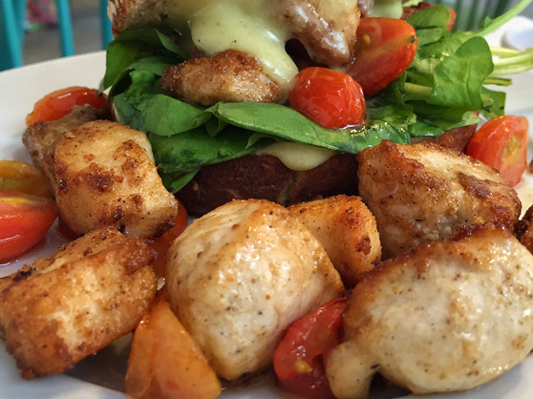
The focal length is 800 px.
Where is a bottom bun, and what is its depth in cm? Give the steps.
Pixel: (283, 179)
Edge pixels: (177, 197), (469, 139)
Span in pixels = sqrt((469 - 177)^2 + (197 - 139)^2) = 298 px
True span: about 9.1 cm
Depth = focal length * true span / span in pixels = 800 * 9.1 / 298 = 24.4 cm
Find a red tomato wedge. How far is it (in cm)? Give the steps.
Pixel: (309, 352)
Edge pixels: (296, 393), (330, 301)
Span in pixels = sqrt((330 - 296)^2 + (393 - 301)^2) = 98 px
True span: about 2.1 cm
Depth = focal length * true span / span in pixels = 800 * 2.1 / 98 = 17.1 cm
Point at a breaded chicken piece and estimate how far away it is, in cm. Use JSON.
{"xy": [441, 317], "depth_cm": 16.1}
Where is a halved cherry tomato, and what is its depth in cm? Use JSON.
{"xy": [168, 362], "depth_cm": 16.5}
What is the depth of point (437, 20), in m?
0.293
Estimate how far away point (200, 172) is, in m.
0.242
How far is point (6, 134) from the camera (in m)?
0.272
